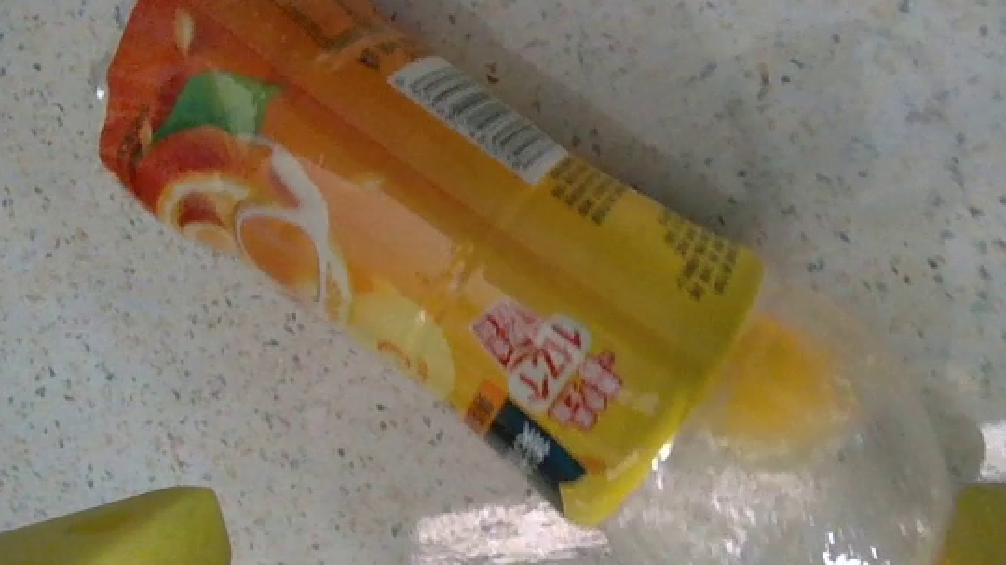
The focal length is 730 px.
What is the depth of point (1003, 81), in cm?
14.7
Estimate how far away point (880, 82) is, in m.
0.154
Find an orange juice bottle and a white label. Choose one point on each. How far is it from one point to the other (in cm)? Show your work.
Orange juice bottle: at (695, 409), depth ≈ 11.6 cm
White label: at (431, 82), depth ≈ 13.6 cm
Gap in the image plane ≈ 7.3 cm
Depth gap = 13.6 - 11.6 = 2.0 cm
Straight-line distance = √(gap in the image plane² + depth gap²) = √(7.3² + 2.0²) = 7.6 cm
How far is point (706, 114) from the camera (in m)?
0.164
